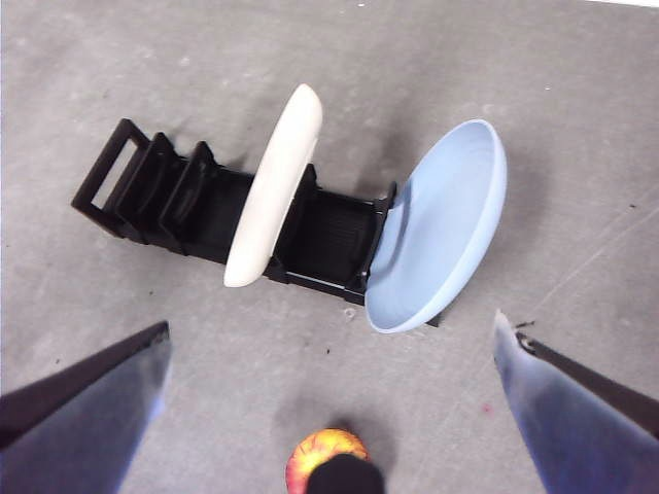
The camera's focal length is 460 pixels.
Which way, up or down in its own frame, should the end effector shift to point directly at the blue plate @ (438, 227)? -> Go down.
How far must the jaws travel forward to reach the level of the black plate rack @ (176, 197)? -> 379 mm forward.
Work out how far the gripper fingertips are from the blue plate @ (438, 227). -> My estimate: 316 mm.
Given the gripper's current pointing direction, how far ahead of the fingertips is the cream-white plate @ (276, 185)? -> 224 mm or so.
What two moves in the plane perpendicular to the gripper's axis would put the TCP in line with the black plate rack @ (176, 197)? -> You'd move 175 mm left and 62 mm down.
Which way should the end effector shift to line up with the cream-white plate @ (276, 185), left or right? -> It's left for the cream-white plate @ (276, 185).
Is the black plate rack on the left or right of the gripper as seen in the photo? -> Hmm, left.
